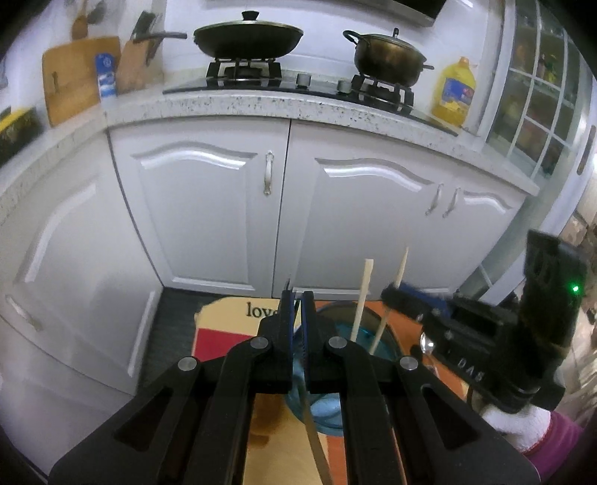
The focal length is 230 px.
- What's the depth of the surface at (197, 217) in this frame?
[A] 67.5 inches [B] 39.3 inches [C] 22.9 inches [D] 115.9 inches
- C
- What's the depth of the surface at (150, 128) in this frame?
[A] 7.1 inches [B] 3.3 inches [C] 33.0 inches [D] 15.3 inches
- D
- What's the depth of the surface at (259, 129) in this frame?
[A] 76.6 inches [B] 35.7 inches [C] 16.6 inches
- C
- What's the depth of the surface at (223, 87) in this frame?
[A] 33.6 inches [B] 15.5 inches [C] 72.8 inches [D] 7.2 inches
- B
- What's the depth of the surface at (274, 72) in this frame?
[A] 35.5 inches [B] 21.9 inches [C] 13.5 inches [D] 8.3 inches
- B
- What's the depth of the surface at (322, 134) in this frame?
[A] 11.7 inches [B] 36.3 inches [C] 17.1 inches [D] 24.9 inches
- C
